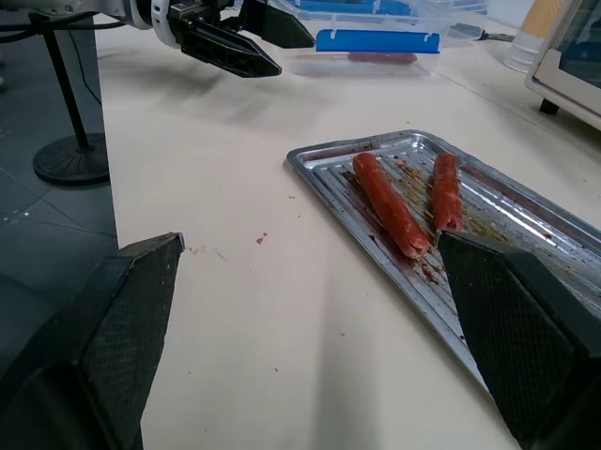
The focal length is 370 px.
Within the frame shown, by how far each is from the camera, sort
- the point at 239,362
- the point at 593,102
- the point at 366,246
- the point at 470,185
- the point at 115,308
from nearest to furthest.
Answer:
the point at 115,308 → the point at 239,362 → the point at 366,246 → the point at 470,185 → the point at 593,102

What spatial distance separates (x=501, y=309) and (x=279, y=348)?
0.105 metres

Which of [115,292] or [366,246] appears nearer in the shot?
[115,292]

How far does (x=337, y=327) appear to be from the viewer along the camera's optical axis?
170 millimetres

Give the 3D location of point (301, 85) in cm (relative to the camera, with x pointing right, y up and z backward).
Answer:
(0.8, 14.6, -38.8)

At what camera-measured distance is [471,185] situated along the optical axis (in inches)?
10.50

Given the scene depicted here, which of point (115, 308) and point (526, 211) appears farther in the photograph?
point (526, 211)

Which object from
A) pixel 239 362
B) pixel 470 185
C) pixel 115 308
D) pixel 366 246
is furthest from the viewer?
pixel 470 185

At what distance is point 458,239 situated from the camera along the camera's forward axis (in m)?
0.093

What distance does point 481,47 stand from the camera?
60.5cm

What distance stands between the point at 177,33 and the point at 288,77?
0.134m

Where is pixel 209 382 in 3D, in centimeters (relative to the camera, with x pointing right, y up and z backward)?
(-3.3, -6.2, -14.5)

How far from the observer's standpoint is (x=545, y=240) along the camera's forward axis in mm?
229

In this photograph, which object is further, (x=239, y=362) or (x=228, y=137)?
(x=228, y=137)

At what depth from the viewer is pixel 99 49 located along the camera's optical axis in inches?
16.53

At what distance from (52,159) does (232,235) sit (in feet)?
4.370

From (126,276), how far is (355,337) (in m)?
0.121

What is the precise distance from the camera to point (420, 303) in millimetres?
175

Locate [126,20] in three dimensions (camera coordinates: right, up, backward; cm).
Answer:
(-15.0, 18.2, -32.7)

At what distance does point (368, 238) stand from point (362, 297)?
0.127ft

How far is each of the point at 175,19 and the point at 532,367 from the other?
12.73 inches

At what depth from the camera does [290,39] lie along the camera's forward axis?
0.333m

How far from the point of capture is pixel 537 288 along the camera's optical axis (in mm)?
66
